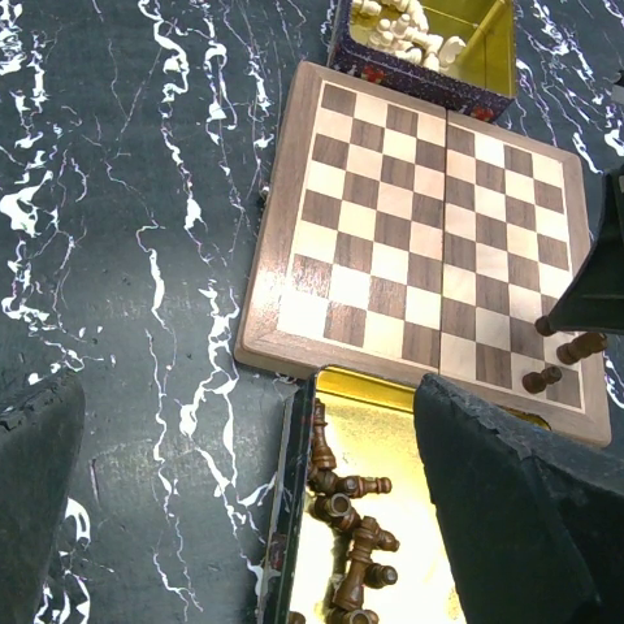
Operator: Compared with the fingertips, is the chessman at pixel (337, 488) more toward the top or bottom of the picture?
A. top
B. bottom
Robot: B.
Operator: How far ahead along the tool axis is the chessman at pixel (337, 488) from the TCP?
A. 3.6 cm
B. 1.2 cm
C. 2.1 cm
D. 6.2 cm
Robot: D.
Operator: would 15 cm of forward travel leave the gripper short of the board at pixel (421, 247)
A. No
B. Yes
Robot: B.
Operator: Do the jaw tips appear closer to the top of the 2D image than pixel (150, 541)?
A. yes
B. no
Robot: A.
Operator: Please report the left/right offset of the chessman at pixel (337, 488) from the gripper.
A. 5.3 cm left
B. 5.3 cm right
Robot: B.
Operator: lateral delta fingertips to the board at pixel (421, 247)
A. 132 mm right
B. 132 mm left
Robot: A.
